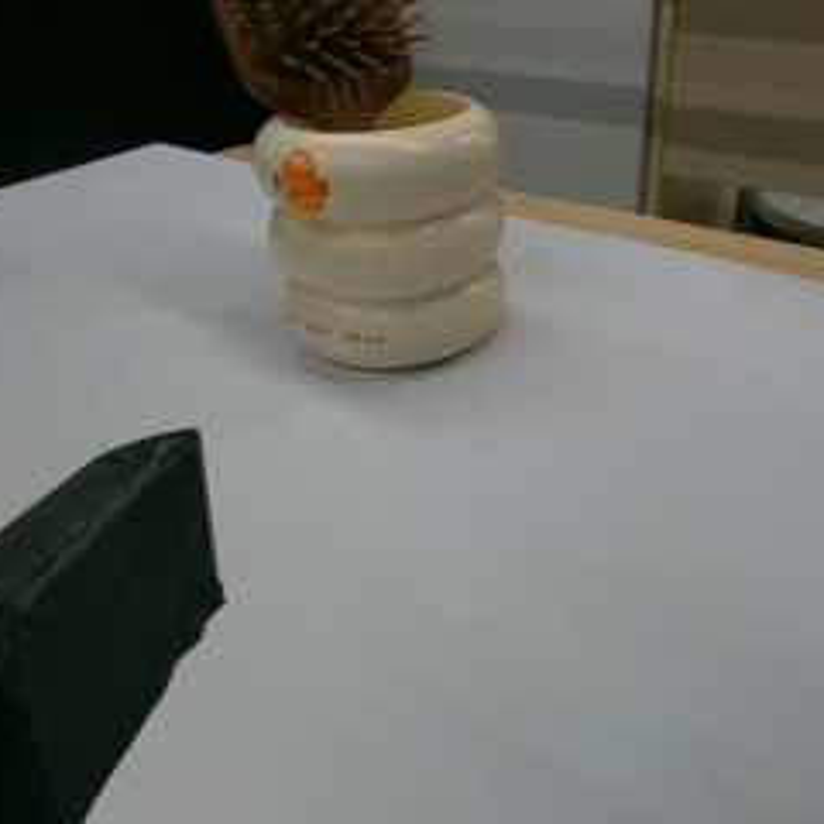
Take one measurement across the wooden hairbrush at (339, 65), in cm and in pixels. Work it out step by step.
Real size ≈ 7.0 cm
Opposite edges: (235, 65), (410, 65)
Size in pixels = 410 − 235 = 175 px
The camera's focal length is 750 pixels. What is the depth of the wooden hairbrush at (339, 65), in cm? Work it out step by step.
Distance from the camera = focal length × real size / size in pixels = 750 × 7.0 / 175 = 30.0 cm
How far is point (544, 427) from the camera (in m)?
0.288
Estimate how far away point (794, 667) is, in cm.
19.5
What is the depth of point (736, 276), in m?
0.394
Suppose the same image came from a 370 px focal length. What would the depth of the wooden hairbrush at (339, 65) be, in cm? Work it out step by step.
Distance from the camera = focal length × real size / size in pixels = 370 × 7.0 / 175 = 14.8 cm
